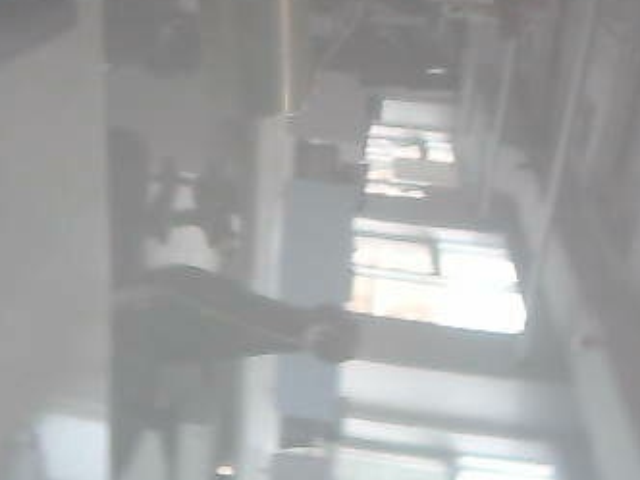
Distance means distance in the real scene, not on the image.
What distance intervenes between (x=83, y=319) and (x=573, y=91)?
215mm

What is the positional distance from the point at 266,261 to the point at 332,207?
0.036 m

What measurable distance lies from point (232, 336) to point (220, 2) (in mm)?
138

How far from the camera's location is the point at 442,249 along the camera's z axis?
33.9 cm

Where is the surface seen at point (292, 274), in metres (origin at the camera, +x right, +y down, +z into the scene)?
(-0.011, 0.014, 0.349)

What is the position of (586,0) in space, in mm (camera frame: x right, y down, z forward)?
(88, -79, 291)

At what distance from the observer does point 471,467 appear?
388mm

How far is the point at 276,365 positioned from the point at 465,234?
9.9cm

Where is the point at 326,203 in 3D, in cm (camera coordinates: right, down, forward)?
(0.3, -1.4, 33.3)

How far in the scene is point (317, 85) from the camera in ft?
1.022

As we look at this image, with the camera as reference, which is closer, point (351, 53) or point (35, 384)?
point (351, 53)

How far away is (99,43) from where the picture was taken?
31.2 cm

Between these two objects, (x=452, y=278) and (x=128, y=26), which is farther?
(x=452, y=278)

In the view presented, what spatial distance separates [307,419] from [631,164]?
170 millimetres

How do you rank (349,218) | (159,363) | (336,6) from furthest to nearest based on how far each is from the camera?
(159,363)
(349,218)
(336,6)

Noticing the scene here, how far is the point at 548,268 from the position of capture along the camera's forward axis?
0.341m

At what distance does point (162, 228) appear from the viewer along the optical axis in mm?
345

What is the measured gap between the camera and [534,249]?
13.27 inches

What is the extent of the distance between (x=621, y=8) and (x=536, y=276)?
10.5 cm

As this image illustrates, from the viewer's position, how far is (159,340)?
14.56 inches

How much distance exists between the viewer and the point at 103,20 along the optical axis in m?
0.307

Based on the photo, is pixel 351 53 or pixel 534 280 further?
pixel 534 280

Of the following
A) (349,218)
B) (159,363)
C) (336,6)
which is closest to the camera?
(336,6)
